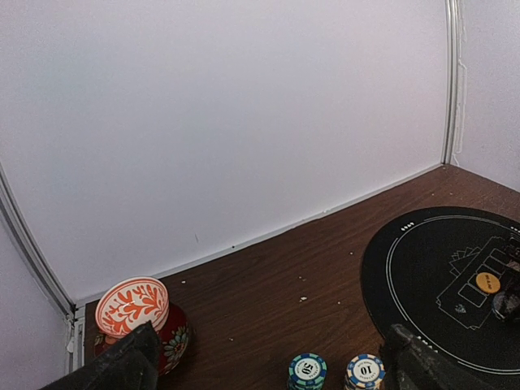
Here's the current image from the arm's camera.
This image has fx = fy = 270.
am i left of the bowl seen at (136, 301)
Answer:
no
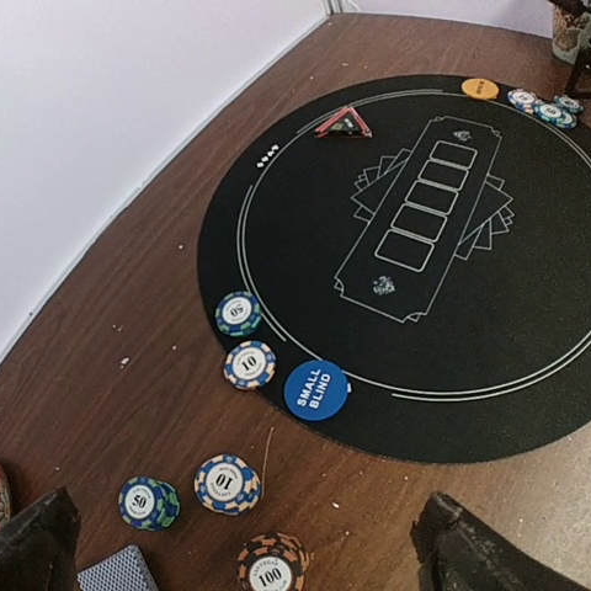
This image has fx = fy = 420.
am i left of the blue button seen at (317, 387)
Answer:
yes
